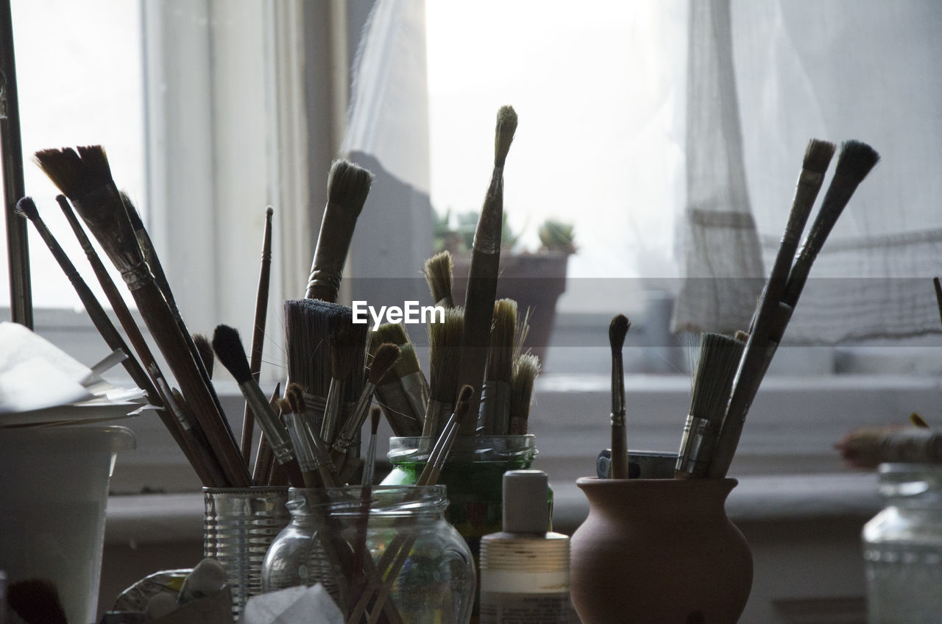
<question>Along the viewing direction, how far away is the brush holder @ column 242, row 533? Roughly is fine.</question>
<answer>81 centimetres.</answer>
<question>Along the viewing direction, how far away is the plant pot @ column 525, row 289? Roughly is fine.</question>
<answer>116 centimetres.</answer>
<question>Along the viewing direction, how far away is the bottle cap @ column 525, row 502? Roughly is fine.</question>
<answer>78 centimetres.</answer>
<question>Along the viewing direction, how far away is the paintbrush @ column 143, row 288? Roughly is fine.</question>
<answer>80 centimetres.</answer>
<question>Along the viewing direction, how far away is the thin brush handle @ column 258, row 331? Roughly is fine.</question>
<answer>87 centimetres.</answer>
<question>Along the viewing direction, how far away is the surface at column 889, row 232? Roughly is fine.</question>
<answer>117 centimetres.</answer>
